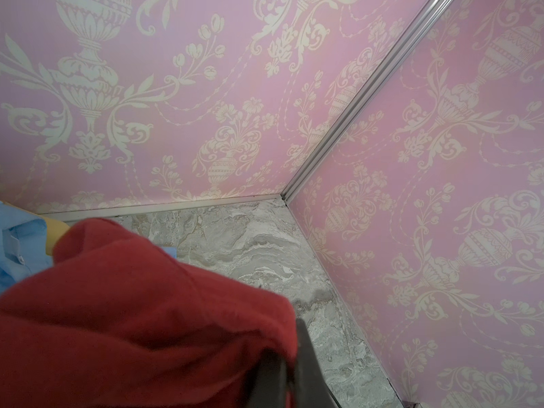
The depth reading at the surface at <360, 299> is 73.2 cm.
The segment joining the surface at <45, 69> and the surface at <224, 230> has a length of 44.0 cm.
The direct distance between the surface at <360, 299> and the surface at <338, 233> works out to 21.3 cm.
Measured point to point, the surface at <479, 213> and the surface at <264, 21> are 58.6 cm apart.
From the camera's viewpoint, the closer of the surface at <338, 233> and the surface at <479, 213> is the surface at <479, 213>.
